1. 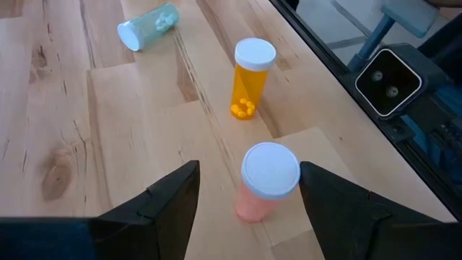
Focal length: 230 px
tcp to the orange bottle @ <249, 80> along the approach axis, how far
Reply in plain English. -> 6.7 cm forward.
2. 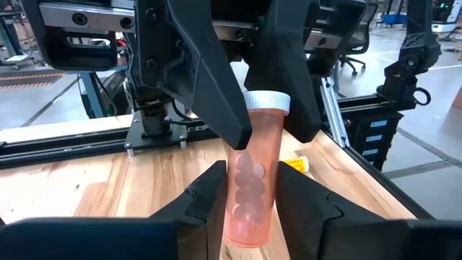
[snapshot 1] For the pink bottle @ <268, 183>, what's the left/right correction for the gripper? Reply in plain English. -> About 0.6 cm to the right, I think.
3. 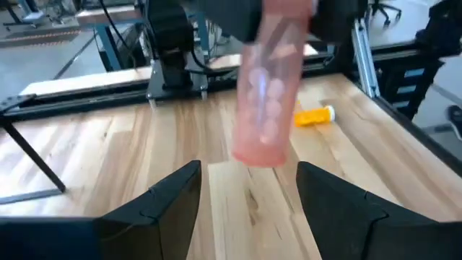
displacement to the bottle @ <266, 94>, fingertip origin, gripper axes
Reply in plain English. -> Go 0.2 cm to the right, 3.9 cm up and 1.1 cm back.
